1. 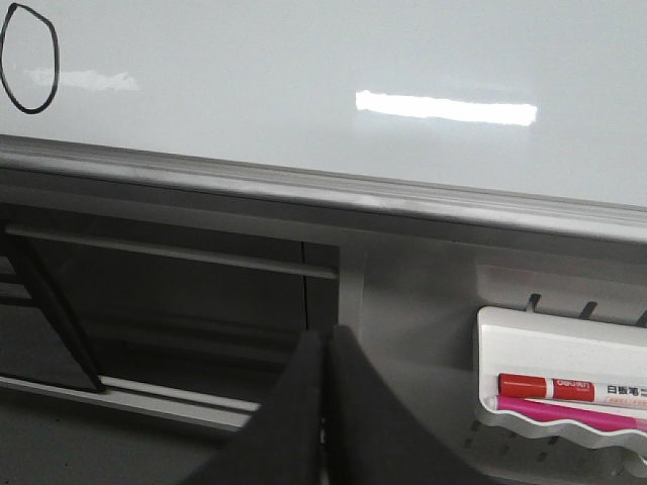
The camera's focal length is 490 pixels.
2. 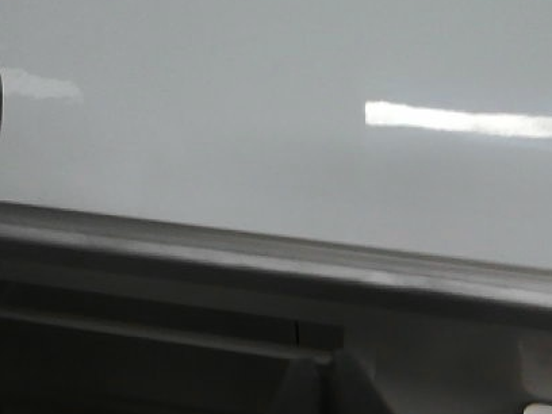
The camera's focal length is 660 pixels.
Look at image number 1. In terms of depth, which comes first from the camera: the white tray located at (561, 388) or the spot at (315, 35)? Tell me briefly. The spot at (315, 35) is nearer.
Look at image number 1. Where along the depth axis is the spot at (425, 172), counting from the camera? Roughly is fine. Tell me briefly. The camera is 28 centimeters from the spot at (425, 172).
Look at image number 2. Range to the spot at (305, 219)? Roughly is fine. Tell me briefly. I'd say 31 centimeters.
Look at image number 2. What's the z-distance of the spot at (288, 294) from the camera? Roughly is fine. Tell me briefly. 32 centimeters from the camera.
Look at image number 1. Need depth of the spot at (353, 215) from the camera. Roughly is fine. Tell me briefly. Looks like 29 centimeters.
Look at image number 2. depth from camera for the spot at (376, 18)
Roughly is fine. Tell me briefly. The spot at (376, 18) sits about 28 centimeters away.
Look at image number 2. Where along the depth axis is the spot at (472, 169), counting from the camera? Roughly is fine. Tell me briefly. The spot at (472, 169) sits about 29 centimeters away.
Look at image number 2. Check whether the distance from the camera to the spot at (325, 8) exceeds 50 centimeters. No
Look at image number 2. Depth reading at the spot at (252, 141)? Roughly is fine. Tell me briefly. Depth: 31 centimeters.
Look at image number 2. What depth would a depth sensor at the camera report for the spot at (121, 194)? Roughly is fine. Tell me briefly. About 33 centimeters from the camera.
